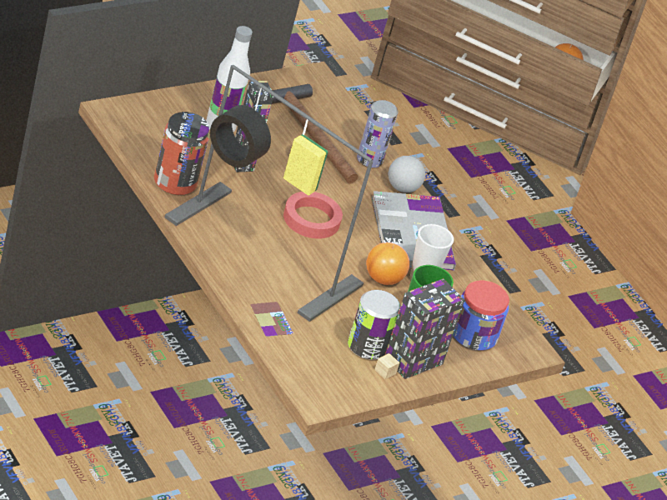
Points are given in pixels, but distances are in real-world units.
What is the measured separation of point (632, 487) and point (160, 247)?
1145 mm

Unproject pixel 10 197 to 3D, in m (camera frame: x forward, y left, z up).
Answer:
(6.342, 0.729, 0.118)

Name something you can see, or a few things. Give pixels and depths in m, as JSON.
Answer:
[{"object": "can", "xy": [378, 132], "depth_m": 5.426}, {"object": "box", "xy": [424, 327], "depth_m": 4.968}]

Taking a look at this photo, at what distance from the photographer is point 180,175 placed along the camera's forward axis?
17.240ft

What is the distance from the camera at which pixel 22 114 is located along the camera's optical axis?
6235 mm

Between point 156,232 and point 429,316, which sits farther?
point 156,232

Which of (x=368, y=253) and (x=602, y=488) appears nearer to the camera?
(x=368, y=253)

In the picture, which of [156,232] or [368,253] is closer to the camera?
[368,253]

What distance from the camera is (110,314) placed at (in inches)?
241.00

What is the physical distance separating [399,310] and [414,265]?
0.793 feet

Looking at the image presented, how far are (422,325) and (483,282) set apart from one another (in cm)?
22.7

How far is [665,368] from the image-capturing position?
6.40 m

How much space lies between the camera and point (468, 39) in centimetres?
664.5

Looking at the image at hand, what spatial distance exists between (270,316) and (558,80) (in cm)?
175.9

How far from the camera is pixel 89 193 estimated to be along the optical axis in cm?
585.2

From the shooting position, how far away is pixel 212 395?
599.9 cm

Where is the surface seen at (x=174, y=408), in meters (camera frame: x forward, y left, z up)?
(5.943, 0.336, -0.336)

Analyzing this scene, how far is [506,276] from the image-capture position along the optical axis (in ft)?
21.40
